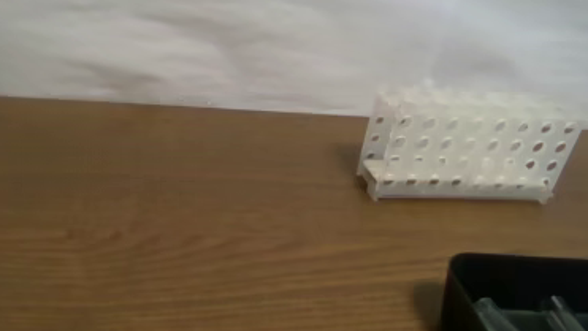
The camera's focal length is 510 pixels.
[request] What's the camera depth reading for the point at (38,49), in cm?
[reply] 55.9 cm from the camera.
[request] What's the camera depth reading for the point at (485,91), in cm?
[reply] 68.4 cm from the camera.
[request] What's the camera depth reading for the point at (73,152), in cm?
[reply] 48.3 cm from the camera.
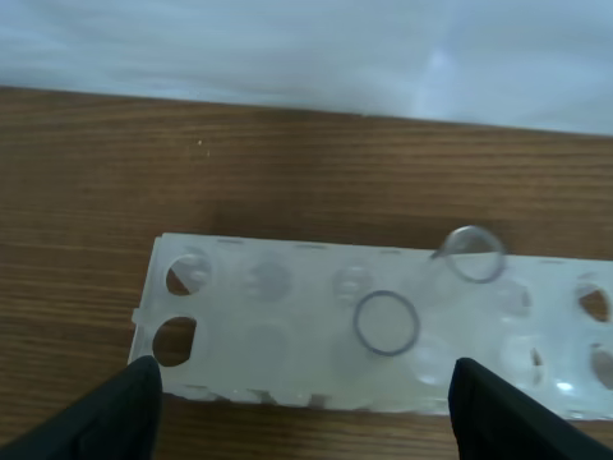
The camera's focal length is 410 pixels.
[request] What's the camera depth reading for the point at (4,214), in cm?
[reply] 26.3 cm from the camera.
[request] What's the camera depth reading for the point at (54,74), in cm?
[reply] 30.0 cm from the camera.
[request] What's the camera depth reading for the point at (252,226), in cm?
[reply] 26.3 cm from the camera.
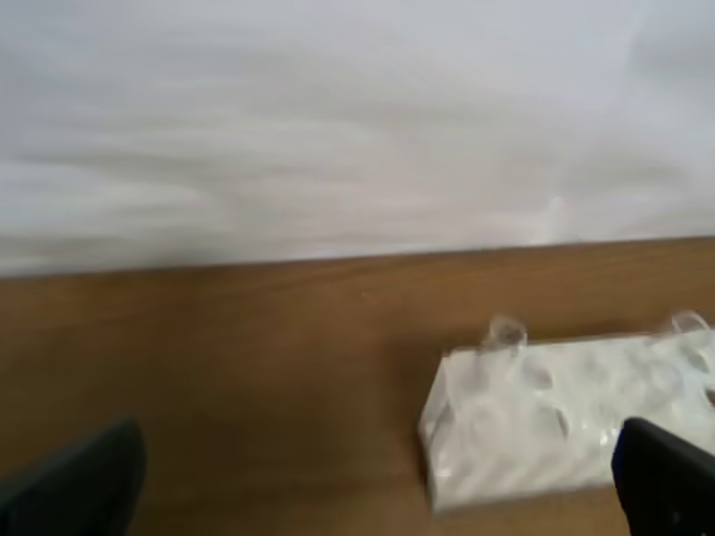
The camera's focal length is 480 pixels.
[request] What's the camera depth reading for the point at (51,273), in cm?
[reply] 37.8 cm from the camera.
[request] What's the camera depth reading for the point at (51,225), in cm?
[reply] 34.3 cm from the camera.
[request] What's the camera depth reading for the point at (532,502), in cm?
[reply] 28.2 cm from the camera.
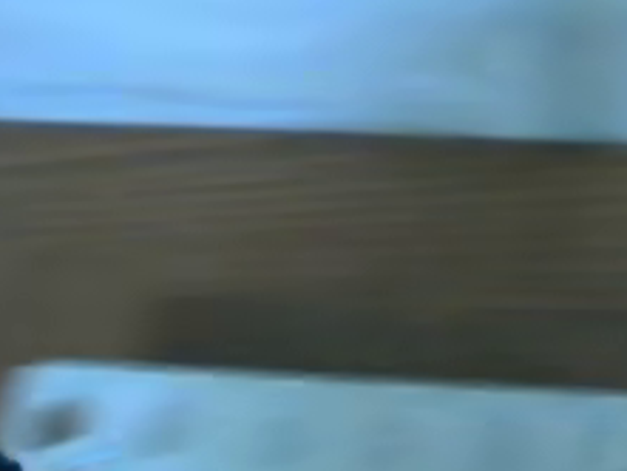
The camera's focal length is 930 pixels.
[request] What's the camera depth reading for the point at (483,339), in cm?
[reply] 34.9 cm from the camera.
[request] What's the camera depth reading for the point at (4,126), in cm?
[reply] 44.4 cm from the camera.
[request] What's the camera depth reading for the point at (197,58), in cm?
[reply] 38.5 cm from the camera.
